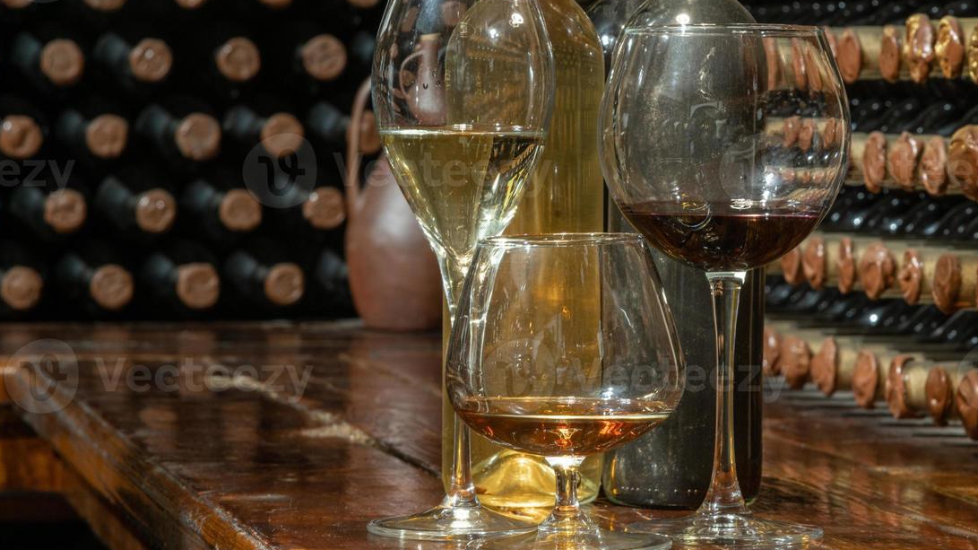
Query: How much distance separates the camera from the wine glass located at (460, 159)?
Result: 41.8 inches or so.
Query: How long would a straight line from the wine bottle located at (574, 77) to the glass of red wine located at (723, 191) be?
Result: That's roughly 4.4 inches.
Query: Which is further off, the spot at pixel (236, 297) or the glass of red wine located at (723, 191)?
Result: the spot at pixel (236, 297)
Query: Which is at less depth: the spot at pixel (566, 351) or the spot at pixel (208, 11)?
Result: The spot at pixel (566, 351) is closer.
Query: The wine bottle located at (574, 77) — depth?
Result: I'd estimate 43.9 inches.
